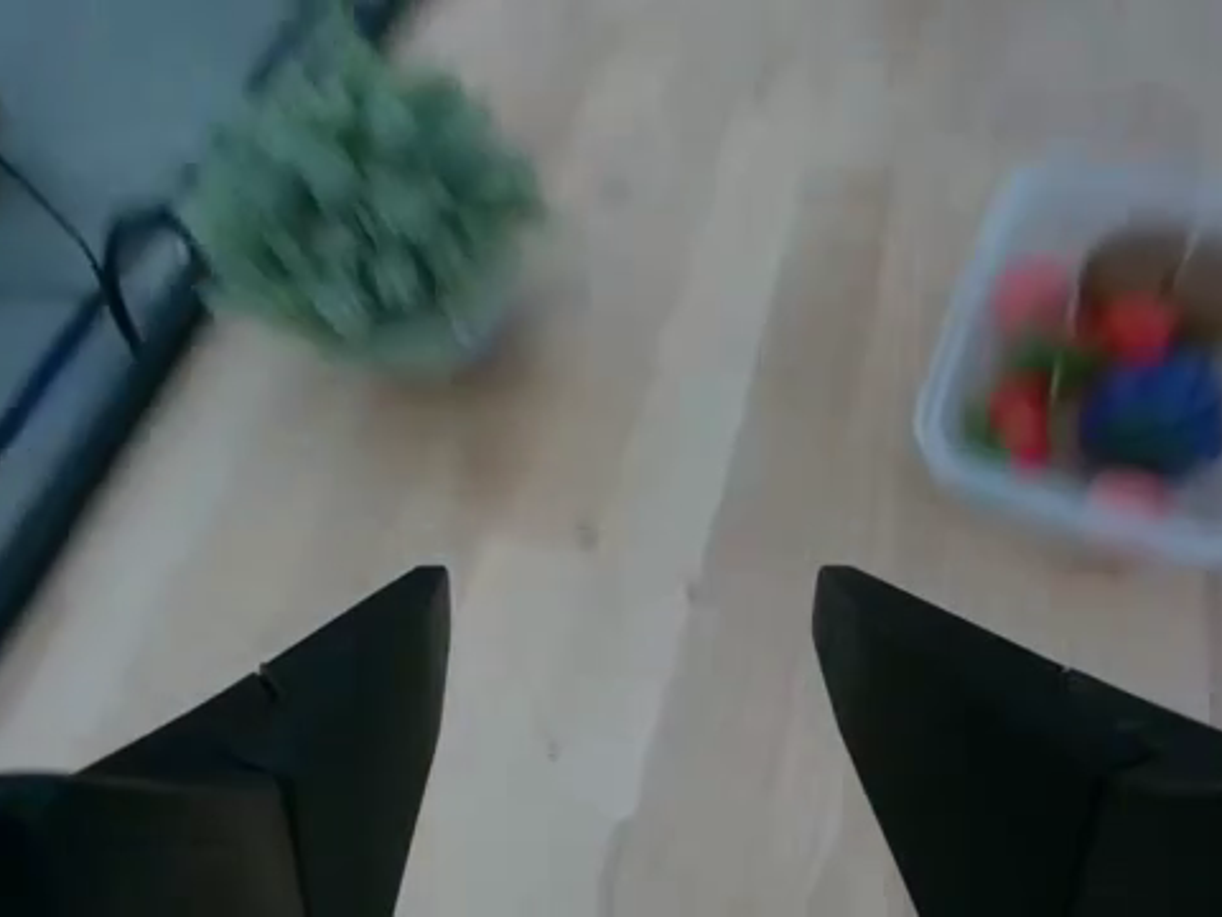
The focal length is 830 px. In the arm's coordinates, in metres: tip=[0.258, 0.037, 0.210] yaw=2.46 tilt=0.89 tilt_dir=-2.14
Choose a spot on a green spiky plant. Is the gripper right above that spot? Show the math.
Green spiky plant: pixel (362, 202)
Spot straight below the gripper: (681, 829)
Error right in the picture ≈ -0.104 m
Error up in the picture ≈ 0.207 m
Picture right, in the arm's axes = (cos(yaw), sin(yaw)) = (cos(2.46), sin(2.46)) = (-0.777, 0.630)
Picture up, in the arm's axes = (-sin(yaw), cos(yaw)) = (-0.630, -0.777)
Move = error right × picture right + error up × picture up = -0.104 × (-0.777, 0.630) + 0.207 × (-0.630, -0.777) = (-0.050, -0.226) m
Target = tip + move = (0.258, 0.037) + (-0.050, -0.226) = (0.208, -0.189) m
Length of the move = √((-0.050)² + (-0.226)²) = 0.231 m
Lined up (within 0.02 m)? 0.231 ≥ 0.02, so no
